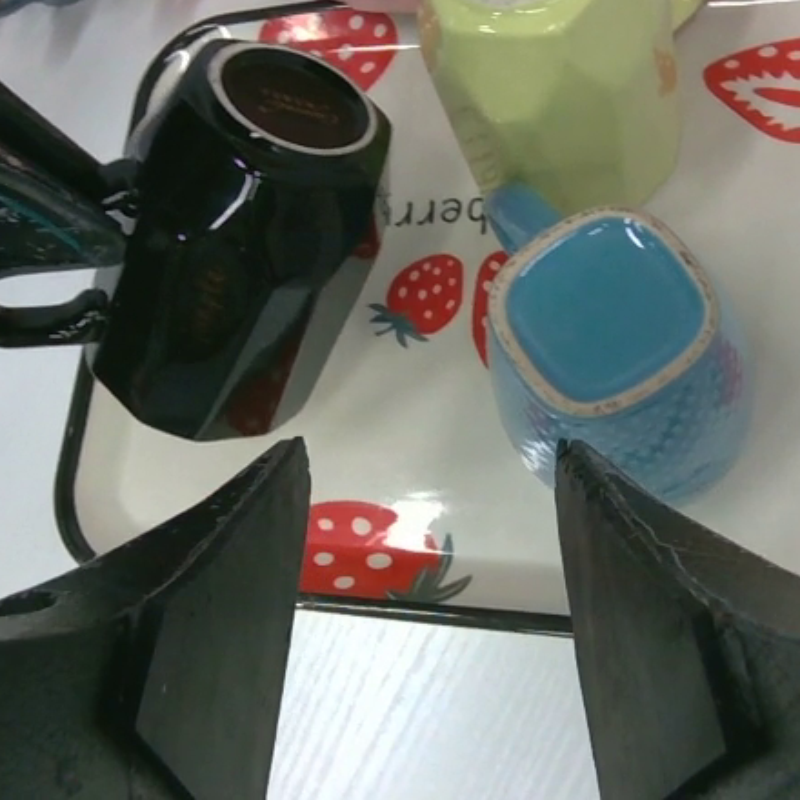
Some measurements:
**Left or right: which lateral move takes the gripper toward the light green mug seen at [544, 73]?**
right

**Which side should the bumpy blue mug seen at [608, 337] be moved toward, right or left in this photo, to come in line with the gripper?**
left

**In the image, to move the bumpy blue mug seen at [608, 337] to the light green mug seen at [544, 73], is the direction down or up?**
up

